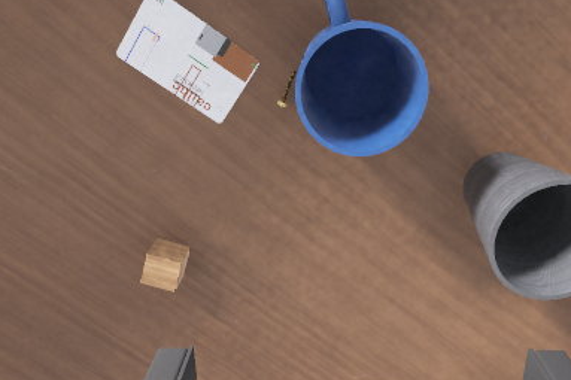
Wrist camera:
Q1. sideways offset the bolt vs gripper
Use centimetres.
A1. 3.6 to the left

Q2. sideways offset the block vs gripper
Use centimetres.
A2. 12.5 to the left

Q3. sideways offset the card vs gripper
Use centimetres.
A3. 10.2 to the left

Q4. sideways offset the cup at pixel (543,227) vs gripper
Use centimetres.
A4. 14.7 to the right

Q5. sideways offset pixel (42,216) vs gripper
Use centimetres.
A5. 22.8 to the left

Q6. How much farther forward along the gripper's pointing direction is the block than the fingertips in centimetres?
A6. 21.9

Q7. by how far is the card above or below the gripper axis in the wrist cam image
Use centimetres.
A7. 5.2 up

Q8. vertical offset, wrist-cam image, gripper line to the mug at pixel (358,79)
Use centimetres.
A8. 3.7 up

